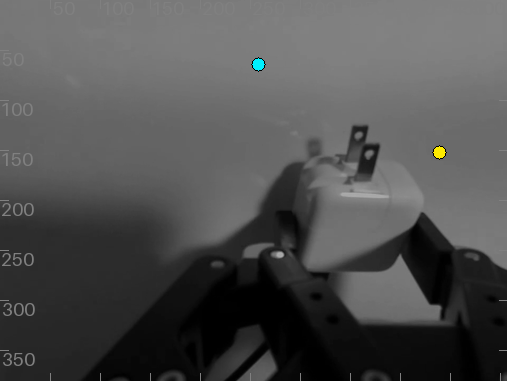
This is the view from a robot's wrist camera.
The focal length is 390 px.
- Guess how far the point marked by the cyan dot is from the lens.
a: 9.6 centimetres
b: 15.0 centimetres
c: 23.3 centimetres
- b
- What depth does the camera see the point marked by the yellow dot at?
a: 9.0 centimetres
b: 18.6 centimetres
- b
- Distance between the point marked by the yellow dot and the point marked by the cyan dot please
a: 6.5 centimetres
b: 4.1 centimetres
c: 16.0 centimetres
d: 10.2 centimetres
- d
